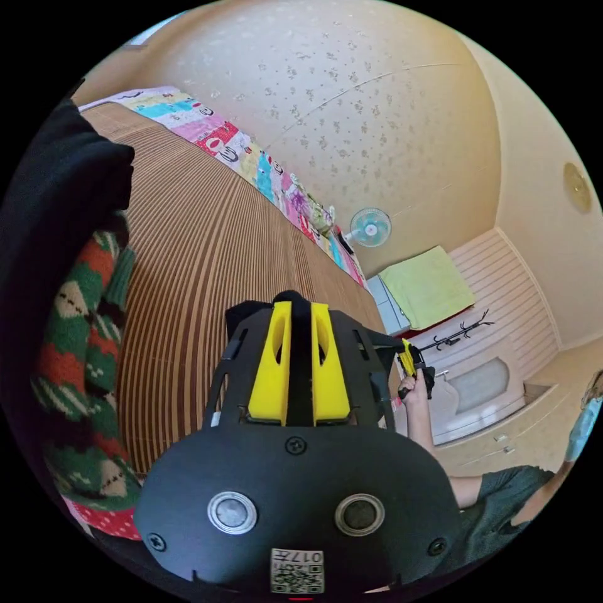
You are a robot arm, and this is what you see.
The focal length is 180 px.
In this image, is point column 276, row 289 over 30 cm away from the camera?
yes
